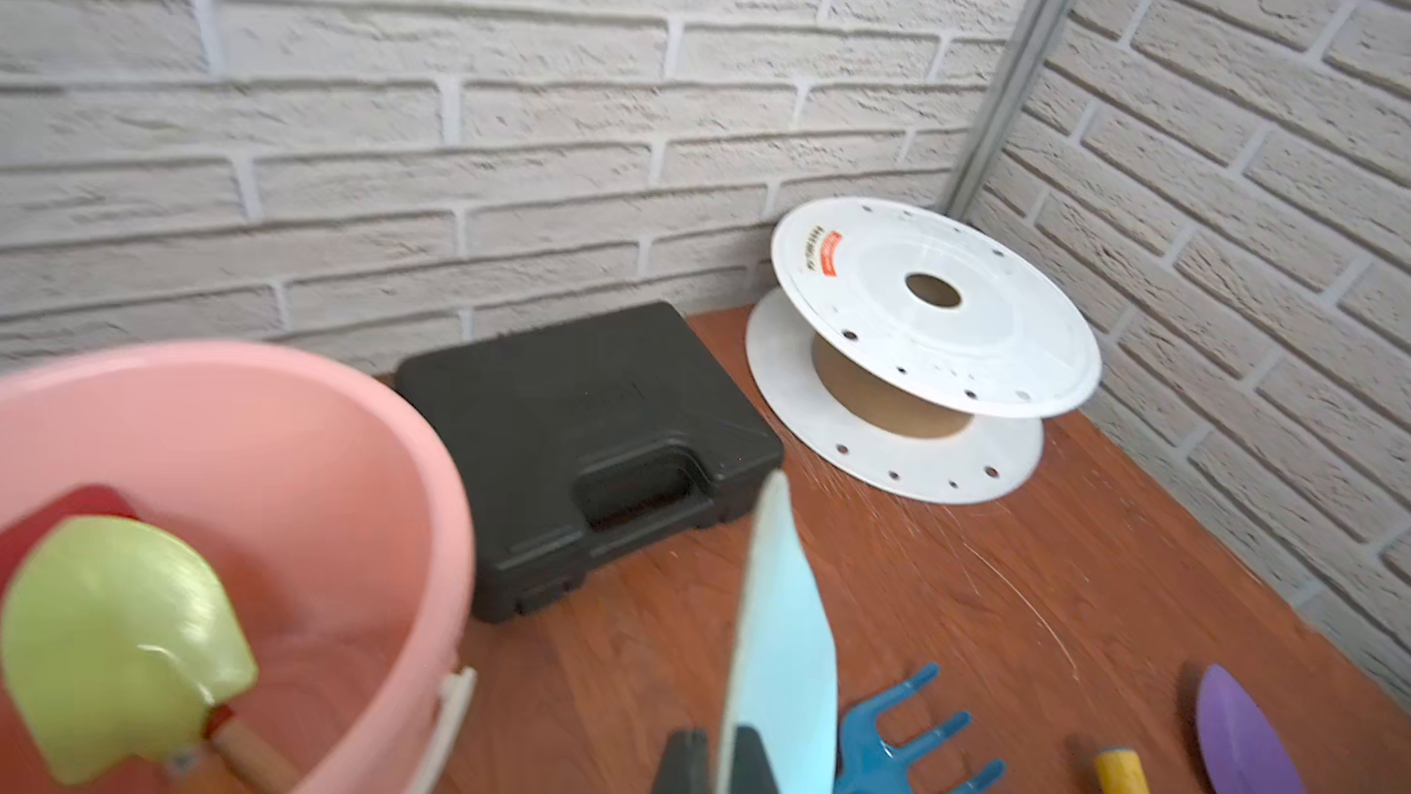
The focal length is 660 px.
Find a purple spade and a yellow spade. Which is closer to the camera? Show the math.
Purple spade: pixel (1255, 780), depth ~ 44.4 cm
Yellow spade: pixel (121, 649), depth ~ 27.2 cm
Comparison: 27.2 < 44.4
Closer: yellow spade
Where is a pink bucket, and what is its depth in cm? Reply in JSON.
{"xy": [258, 450], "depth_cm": 30.7}
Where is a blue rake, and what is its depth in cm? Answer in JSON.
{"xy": [871, 784], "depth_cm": 39.0}
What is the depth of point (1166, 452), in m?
0.682
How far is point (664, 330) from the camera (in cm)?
53.2
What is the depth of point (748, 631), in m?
0.094
